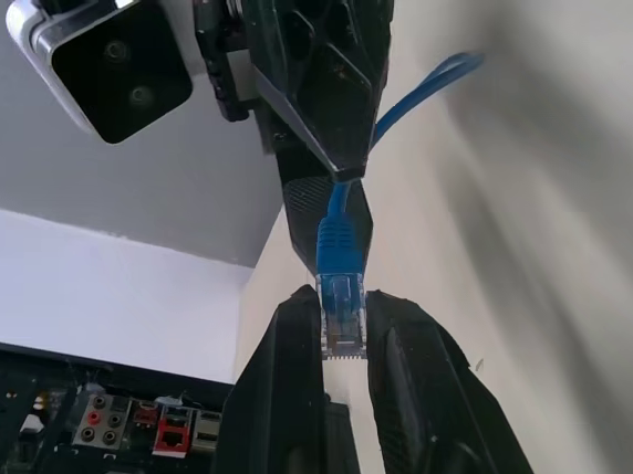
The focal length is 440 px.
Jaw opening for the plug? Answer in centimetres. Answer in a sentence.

I'd say 1.0 cm.

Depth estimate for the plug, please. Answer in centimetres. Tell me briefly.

About 9.6 cm.

